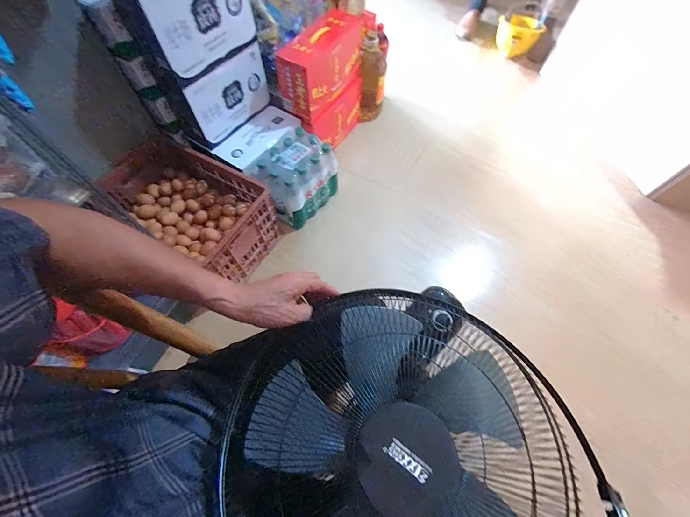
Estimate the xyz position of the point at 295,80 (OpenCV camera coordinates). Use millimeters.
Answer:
(-163, -583, 989)

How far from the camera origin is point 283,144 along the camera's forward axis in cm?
100.9

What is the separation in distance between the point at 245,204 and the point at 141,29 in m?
0.476

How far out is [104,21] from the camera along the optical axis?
68.0cm

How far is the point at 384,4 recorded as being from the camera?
1516 millimetres

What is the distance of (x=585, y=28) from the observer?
1377 millimetres

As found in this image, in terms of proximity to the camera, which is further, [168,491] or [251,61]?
[251,61]

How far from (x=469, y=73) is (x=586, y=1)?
0.516 meters

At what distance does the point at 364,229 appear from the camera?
4.077ft

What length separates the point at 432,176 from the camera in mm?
1324

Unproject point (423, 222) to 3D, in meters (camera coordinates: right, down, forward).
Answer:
(0.328, -0.153, 1.275)

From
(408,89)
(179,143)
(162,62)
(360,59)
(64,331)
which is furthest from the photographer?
(408,89)

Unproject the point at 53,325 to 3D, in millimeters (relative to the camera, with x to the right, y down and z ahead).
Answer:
(-363, 83, 380)

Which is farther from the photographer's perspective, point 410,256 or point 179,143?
point 410,256

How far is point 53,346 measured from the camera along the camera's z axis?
38.9 cm

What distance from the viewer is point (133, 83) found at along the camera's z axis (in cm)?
85.0

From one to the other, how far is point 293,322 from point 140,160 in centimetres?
92.6

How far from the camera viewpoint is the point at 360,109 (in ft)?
4.272

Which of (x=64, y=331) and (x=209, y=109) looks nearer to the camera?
(x=64, y=331)

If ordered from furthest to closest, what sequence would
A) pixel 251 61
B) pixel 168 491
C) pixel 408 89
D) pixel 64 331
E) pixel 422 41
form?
pixel 422 41 > pixel 408 89 > pixel 251 61 > pixel 64 331 > pixel 168 491

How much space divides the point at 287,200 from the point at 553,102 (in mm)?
1628

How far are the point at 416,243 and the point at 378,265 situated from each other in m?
0.184

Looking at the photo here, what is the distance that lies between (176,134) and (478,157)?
1.209 meters
